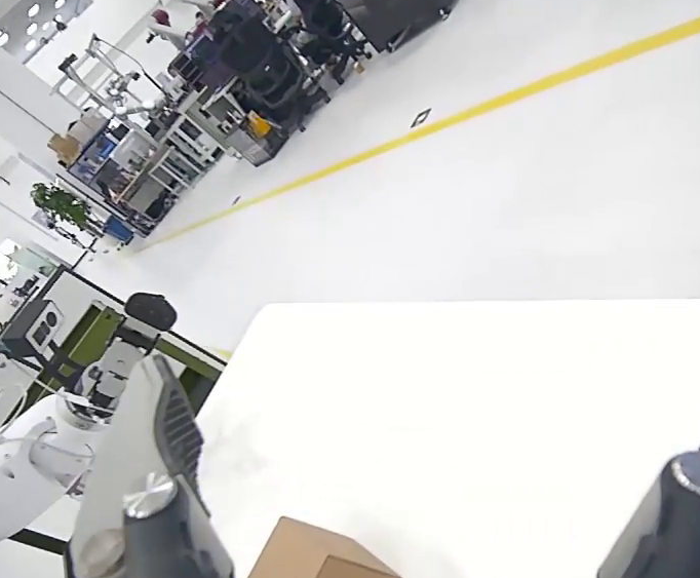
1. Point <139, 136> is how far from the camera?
5.88 meters
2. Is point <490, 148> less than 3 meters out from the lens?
Yes
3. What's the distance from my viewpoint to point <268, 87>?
4.33 meters
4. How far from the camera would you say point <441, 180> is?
2.19 meters
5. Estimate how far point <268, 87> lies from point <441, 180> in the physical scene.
2.67 meters
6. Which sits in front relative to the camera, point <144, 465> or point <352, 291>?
Point <144, 465>
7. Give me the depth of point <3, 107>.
6.01 meters
